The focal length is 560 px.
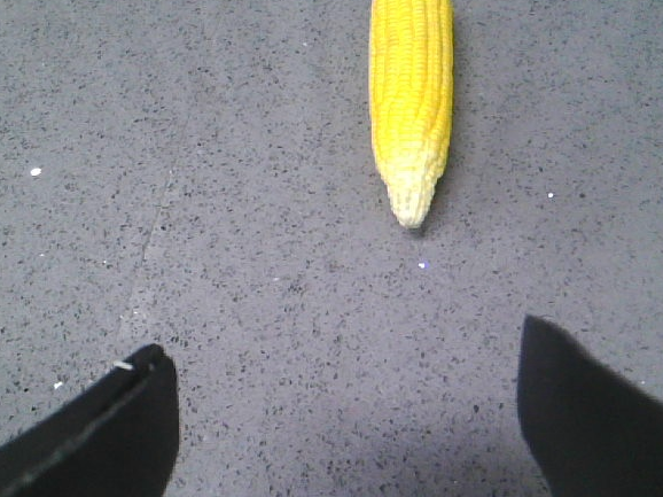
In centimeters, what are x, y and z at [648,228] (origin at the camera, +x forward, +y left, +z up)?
(30.5, -17.2, 1.1)

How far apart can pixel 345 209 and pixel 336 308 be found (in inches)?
2.38

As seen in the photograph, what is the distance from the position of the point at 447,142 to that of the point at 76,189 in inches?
8.35

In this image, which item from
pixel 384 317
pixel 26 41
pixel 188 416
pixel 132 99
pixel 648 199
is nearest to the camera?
pixel 188 416

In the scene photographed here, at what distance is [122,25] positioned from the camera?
399 millimetres

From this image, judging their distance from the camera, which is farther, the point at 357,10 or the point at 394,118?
the point at 357,10

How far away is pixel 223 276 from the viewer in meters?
0.298

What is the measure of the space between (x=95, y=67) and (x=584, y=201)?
32.0cm

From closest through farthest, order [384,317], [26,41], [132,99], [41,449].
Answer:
[41,449]
[384,317]
[132,99]
[26,41]

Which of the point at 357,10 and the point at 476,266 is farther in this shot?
the point at 357,10

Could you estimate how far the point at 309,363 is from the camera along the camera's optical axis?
274 mm

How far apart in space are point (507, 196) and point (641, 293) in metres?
0.083

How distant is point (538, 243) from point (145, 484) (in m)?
0.251

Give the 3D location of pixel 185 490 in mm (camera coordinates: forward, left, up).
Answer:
(248, 62, -103)

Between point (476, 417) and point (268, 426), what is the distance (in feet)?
0.309

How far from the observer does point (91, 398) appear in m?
0.092

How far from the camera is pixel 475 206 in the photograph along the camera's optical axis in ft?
1.036

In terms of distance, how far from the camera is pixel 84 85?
37.0cm

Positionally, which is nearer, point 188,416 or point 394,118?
point 188,416

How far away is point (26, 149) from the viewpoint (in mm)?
344

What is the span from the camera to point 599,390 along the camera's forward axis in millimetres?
88

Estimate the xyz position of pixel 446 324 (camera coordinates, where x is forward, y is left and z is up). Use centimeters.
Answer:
(28.2, -5.7, -3.8)

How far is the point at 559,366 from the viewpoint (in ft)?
0.321
